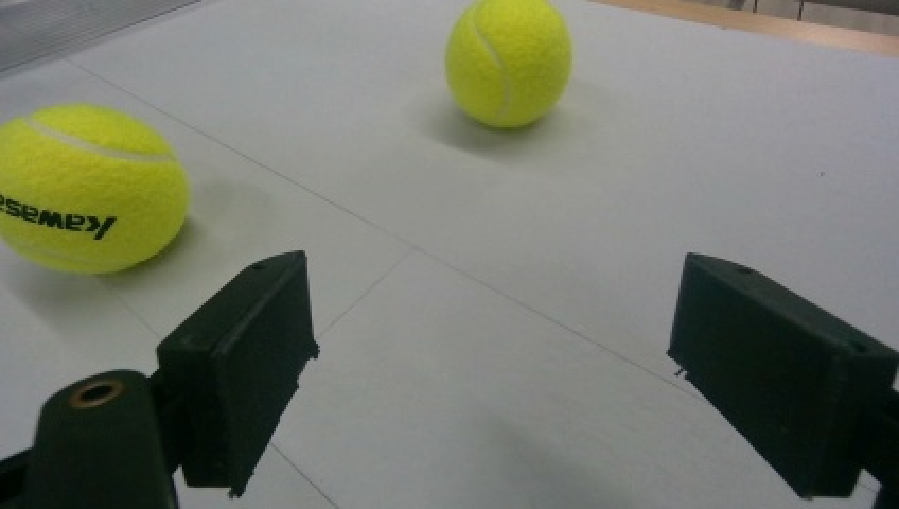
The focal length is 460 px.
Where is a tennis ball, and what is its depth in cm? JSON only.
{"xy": [94, 191], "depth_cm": 16.0}
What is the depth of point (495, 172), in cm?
23.4
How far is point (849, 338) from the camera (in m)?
0.07
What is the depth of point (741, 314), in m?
0.08
